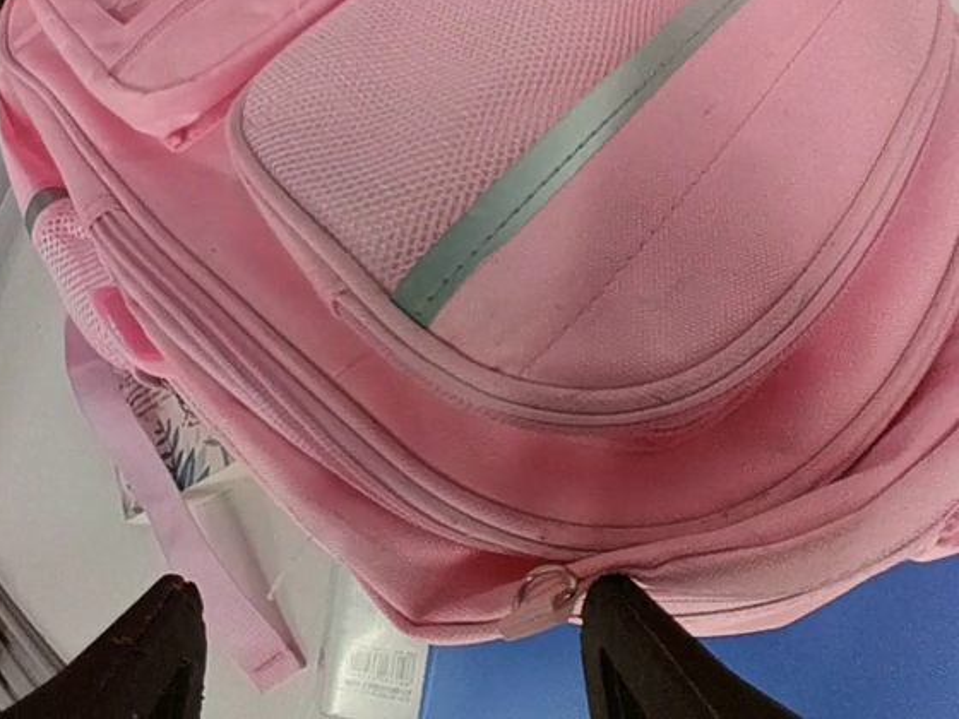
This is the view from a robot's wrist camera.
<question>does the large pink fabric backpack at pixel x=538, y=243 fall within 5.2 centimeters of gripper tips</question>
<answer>no</answer>
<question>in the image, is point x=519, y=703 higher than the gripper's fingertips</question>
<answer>no</answer>
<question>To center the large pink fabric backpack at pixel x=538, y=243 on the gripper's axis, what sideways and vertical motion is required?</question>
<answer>right by 2.5 centimeters, up by 4.9 centimeters</answer>
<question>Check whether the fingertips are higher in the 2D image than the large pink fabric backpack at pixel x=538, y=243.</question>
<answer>no</answer>
